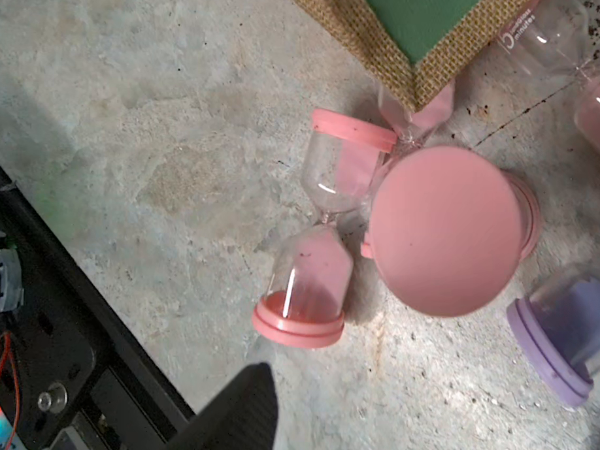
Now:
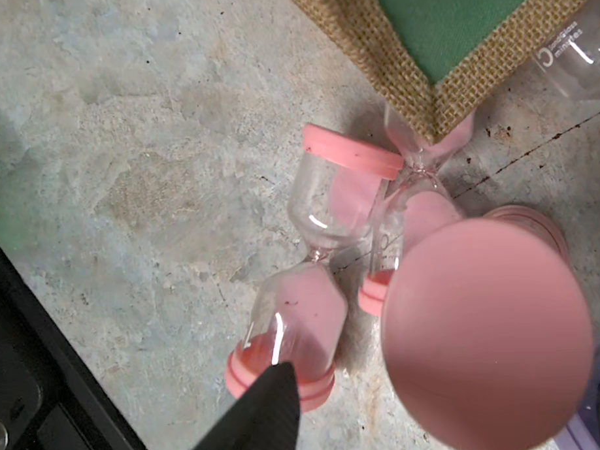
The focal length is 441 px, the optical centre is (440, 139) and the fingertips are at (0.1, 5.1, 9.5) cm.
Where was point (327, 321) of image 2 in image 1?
[335, 272]
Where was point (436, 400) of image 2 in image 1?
[412, 283]
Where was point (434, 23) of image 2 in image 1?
[412, 14]
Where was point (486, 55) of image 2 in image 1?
[456, 39]
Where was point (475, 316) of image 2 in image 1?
[437, 214]
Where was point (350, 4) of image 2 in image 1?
out of view
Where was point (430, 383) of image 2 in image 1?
[406, 272]
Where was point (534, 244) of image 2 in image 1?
[486, 165]
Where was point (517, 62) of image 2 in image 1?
[481, 44]
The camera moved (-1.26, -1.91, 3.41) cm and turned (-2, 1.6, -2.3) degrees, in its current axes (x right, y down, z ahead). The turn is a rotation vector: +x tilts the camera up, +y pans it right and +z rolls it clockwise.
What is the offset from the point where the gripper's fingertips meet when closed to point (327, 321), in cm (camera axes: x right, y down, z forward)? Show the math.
Same point in image 1: (335, 272)
Lens distortion: small
Without the rotation = (335, 272) rotated by (2, -1.6, 2.3) degrees = (318, 252)
Disparity in y = 252 - 321 = -69 px
Pixels from centre = 252 - 139 = 113 px
Depth = (focal length * move down - pixels from centre * move ahead) / disparity = (441 * (-1.91) - 113 * 3.41) / (-69) = (-842.31 - 385.33) / (-69) = -1227.64 / (-69) = 17.8 cm
Right of the camera: about -4.6 cm
Down from the camera: about 6.9 cm
Offset = (right, down, depth) - fingertips = (-4.6, 6.9, 17.8) - (0.1, 5.1, 9.5) = (-4.7, 1.8, 8.3) cm
Between the fingers? no
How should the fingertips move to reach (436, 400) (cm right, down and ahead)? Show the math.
Same point in image 1: (412, 283)
Lens distortion: small
Without the rotation = (412, 283) rotated by (2, -1.6, 2.3) degrees = (395, 265)
Disparity in y = 265 - 400 = -135 px
Pixels from centre = 265 - 139 = 126 px
Depth = (focal length * move down - pixels from centre * move ahead) / disparity = (441 * (-1.91) - 126 * 3.41) / (-135) = (-842.31 - 429.66) / (-135) = -1271.97 / (-135) = 9.4 cm
Right of the camera: about -0.1 cm
Down from the camera: about 5.2 cm
Offset = (right, down, depth) - fingertips = (-0.1, 5.2, 9.4) - (0.1, 5.1, 9.5) = (-0.2, 0.1, -0.1) cm
Between the fingers? yes
